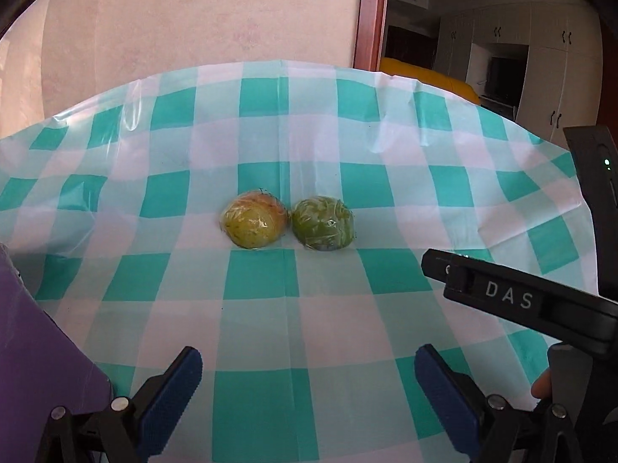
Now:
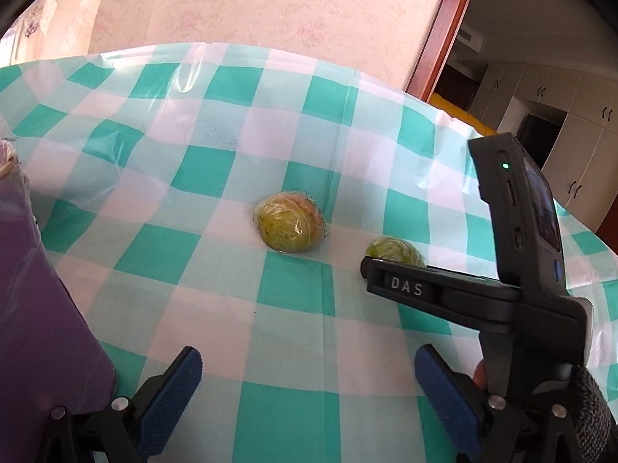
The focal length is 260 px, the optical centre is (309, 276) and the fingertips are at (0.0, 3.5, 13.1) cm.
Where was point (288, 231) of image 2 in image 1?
[254, 228]
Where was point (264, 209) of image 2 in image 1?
[227, 216]
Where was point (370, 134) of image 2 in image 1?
[309, 116]
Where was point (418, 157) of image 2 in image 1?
[365, 124]
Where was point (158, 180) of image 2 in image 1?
[128, 215]
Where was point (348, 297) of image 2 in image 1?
[311, 275]
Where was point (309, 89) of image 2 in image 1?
[241, 93]
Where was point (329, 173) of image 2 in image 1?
[278, 164]
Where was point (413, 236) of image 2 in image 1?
[376, 202]
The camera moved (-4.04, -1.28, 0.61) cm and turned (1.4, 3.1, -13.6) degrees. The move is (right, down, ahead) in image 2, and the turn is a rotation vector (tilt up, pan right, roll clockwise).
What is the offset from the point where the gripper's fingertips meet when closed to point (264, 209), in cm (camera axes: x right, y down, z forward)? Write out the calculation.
In image 1: (227, 216)
Lens distortion: too large to triangulate
Estimated depth: about 21.8 cm
Right of the camera: about -3.9 cm
Down from the camera: about -5.8 cm
Offset = (right, down, depth) - fingertips = (-3.9, -5.8, 21.8) - (0.0, 3.5, 13.1) = (-3.9, -9.3, 8.7) cm
Is that point where the fingertips would close? no
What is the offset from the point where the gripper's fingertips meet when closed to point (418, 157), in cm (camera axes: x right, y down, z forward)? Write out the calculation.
In image 1: (365, 124)
Lens distortion: too large to triangulate
Estimated depth: about 27.2 cm
Right of the camera: about 13.3 cm
Down from the camera: about -14.4 cm
Offset = (right, down, depth) - fingertips = (13.3, -14.4, 27.2) - (0.0, 3.5, 13.1) = (13.3, -17.9, 14.1) cm
Is that point where the fingertips would close? no
